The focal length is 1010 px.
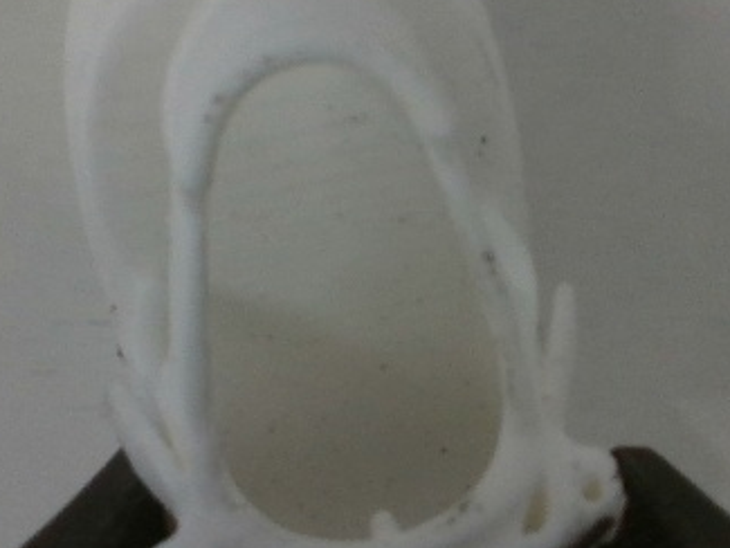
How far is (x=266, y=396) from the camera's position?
13.5 centimetres

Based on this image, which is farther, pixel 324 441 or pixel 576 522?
pixel 324 441

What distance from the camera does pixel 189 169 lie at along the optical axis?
12.6cm

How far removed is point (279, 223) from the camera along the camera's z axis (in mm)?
131

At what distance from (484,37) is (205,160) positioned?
0.039 metres

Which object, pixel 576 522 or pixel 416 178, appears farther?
pixel 416 178

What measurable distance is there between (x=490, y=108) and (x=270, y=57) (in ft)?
0.101

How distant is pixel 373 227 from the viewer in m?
0.132

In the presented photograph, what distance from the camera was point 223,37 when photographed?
0.402ft

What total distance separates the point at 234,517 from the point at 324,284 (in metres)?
0.040

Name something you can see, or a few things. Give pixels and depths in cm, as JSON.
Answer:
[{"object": "shoe", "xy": [306, 153], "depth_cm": 12.8}]

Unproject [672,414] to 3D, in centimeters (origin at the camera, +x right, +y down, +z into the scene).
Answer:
(4.6, 2.1, 15.6)

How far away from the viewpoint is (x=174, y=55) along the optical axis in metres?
0.124

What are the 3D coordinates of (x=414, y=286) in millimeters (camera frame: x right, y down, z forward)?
(7, 2, 135)

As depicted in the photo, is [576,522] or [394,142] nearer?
[576,522]

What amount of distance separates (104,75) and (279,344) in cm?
4.1

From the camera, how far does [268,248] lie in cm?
13.1

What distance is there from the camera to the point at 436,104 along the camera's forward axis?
12.9 cm
